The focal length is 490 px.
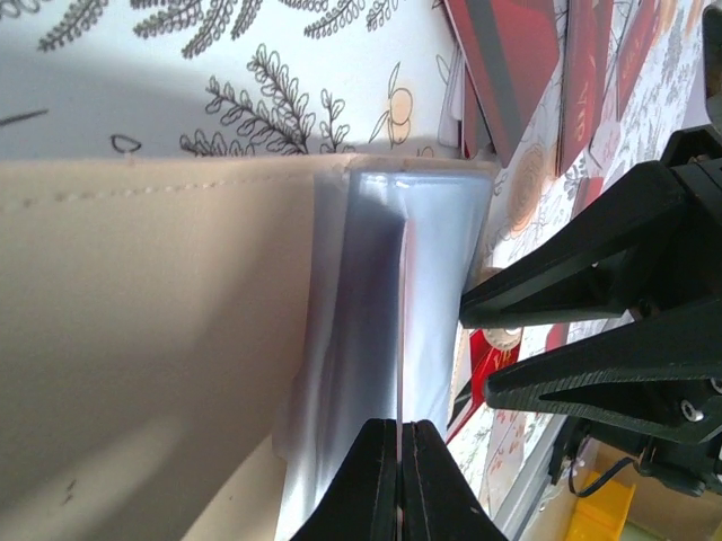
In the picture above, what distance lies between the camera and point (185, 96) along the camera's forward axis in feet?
0.25

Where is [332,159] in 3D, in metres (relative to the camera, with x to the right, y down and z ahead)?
(-0.006, -0.023, 0.103)

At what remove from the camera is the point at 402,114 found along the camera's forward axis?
0.12m

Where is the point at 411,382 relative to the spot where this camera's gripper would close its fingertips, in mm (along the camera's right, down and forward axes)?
(7, -1, 50)

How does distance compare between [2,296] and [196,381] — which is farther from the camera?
[196,381]

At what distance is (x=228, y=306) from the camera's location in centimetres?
9.0

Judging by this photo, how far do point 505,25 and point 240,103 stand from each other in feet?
0.33

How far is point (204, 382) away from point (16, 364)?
3.1cm

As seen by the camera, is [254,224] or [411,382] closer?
[254,224]

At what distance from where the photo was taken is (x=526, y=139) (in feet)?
0.62

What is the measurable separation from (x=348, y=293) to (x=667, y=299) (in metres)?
0.12

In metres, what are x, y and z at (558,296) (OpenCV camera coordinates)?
(0.072, 0.010, 0.174)

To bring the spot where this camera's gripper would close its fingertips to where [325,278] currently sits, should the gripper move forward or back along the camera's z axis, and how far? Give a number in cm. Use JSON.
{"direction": "forward", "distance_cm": 1.7}

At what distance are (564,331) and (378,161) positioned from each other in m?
0.30

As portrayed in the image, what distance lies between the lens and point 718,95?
0.12m

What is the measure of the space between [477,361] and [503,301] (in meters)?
0.06

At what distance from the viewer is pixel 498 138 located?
163mm

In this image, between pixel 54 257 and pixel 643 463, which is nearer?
pixel 54 257

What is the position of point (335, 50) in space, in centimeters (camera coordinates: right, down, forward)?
(-0.5, -4.4, 9.7)

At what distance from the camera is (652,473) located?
46.6cm

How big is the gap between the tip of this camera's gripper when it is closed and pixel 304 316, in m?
0.04

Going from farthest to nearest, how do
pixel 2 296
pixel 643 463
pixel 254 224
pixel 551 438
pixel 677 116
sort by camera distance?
pixel 677 116
pixel 643 463
pixel 551 438
pixel 254 224
pixel 2 296

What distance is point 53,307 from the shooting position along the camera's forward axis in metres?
0.07

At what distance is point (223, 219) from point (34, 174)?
28 millimetres

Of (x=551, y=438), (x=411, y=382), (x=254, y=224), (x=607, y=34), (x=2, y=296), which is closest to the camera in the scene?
(x=2, y=296)

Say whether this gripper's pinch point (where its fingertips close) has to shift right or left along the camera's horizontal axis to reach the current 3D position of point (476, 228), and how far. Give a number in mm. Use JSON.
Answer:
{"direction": "right", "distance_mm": 30}

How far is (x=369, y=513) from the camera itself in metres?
0.06
